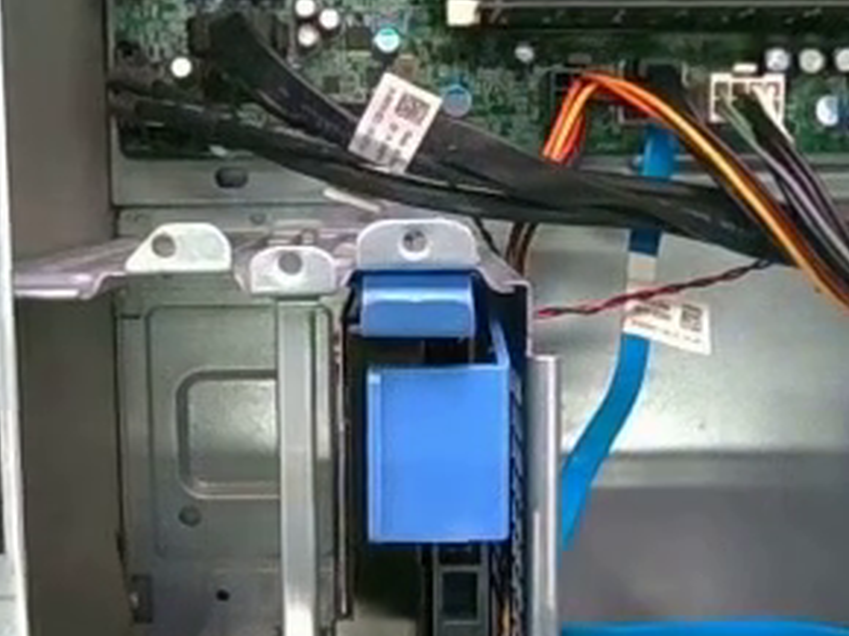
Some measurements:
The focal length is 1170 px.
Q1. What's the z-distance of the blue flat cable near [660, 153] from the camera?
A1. 272 mm.

